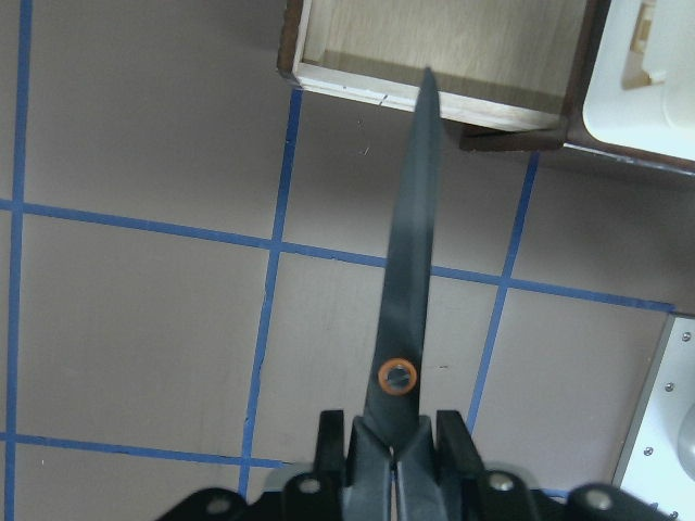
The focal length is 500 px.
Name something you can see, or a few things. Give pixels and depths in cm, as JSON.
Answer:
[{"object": "drawer", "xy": [434, 45], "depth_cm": 34.9}, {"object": "blade", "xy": [415, 250], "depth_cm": 13.6}]

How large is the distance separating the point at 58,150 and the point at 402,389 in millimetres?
443

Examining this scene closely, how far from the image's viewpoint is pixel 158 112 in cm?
45.6

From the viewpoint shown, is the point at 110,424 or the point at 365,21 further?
the point at 110,424

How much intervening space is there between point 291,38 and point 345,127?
0.18 metres

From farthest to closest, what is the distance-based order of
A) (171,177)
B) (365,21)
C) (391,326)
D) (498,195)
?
(498,195) → (171,177) → (365,21) → (391,326)

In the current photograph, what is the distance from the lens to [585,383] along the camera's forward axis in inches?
21.93

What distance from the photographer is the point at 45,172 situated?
45.8 cm

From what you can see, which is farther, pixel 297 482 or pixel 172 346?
pixel 172 346

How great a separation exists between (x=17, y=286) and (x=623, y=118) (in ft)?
1.70

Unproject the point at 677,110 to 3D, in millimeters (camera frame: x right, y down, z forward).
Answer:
(137, -63, 211)

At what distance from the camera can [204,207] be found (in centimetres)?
47.8

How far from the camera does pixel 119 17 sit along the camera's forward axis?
0.44 m

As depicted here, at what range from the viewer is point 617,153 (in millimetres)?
285

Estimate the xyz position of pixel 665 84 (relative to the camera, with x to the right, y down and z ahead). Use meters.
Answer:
(0.136, -0.076, 0.217)

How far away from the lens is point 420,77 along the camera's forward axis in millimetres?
354

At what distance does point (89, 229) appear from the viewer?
1.553 feet

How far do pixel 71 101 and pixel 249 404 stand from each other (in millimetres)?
336
